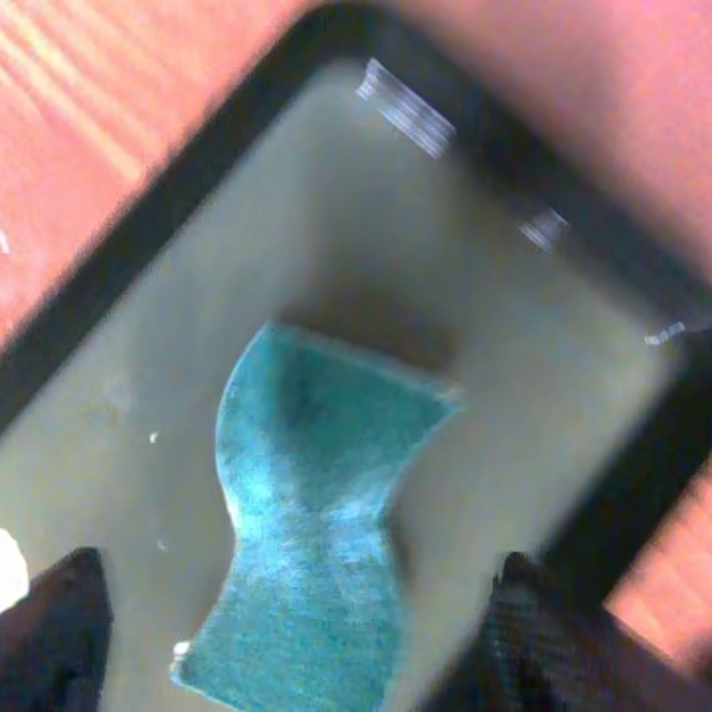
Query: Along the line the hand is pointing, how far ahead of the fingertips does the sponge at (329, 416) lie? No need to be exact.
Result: about 10 cm
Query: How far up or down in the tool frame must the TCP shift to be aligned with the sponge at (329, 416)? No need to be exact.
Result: 3 cm down
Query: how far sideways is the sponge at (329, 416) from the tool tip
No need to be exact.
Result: 1 cm right
